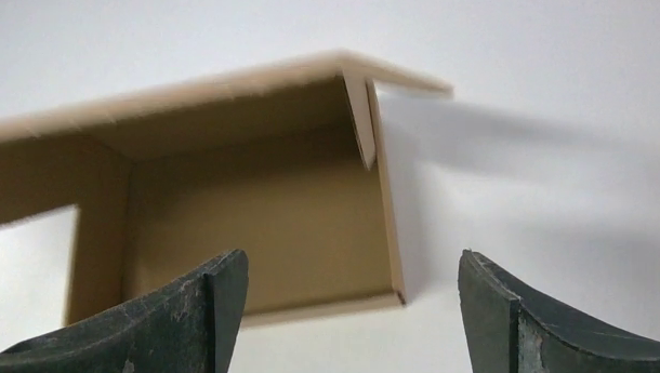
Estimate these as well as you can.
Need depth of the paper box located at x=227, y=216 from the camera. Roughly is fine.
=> roughly 17 in
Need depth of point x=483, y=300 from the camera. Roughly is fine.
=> roughly 4 in
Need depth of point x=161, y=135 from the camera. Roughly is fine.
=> roughly 17 in
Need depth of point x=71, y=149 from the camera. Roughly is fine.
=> roughly 15 in
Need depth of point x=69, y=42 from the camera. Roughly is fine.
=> roughly 23 in
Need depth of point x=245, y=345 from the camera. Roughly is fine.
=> roughly 15 in
